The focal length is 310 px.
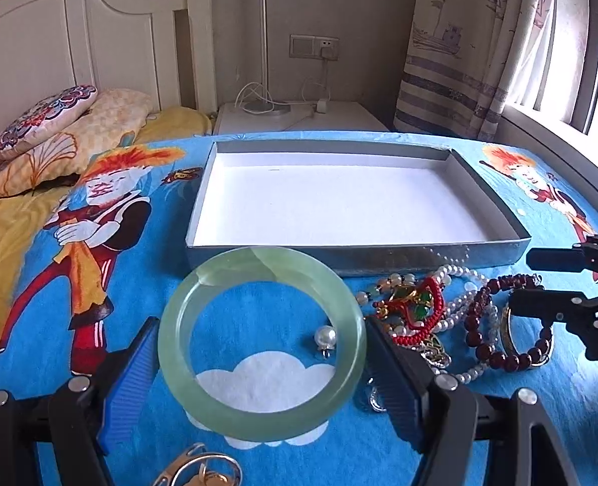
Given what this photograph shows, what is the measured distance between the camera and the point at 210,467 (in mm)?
120

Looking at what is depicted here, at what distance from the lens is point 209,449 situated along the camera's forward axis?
5.03 inches

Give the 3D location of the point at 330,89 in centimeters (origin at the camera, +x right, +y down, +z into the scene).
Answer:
(12.7, -56.1, 103.7)

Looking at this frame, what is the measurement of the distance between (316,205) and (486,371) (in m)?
0.20

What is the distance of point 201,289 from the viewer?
0.377 ft

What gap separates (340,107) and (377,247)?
924mm

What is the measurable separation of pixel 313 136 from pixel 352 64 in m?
0.78

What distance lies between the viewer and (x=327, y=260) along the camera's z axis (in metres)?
0.21

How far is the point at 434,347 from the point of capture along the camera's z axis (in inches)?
6.73

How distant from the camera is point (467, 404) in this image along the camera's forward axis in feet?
0.21

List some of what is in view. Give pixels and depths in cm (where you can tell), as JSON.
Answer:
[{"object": "empty tray", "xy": [440, 257], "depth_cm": 21.8}, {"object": "green bangle", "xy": [262, 346]}]

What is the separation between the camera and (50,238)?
230mm

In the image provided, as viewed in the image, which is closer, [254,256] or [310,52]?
[254,256]

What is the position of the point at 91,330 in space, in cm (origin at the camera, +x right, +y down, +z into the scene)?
(-13.9, 6.0, 17.0)

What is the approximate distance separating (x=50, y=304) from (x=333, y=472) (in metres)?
0.23

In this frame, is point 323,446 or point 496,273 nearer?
point 323,446

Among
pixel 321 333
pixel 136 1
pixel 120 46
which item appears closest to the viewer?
pixel 321 333

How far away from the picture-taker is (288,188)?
303 mm
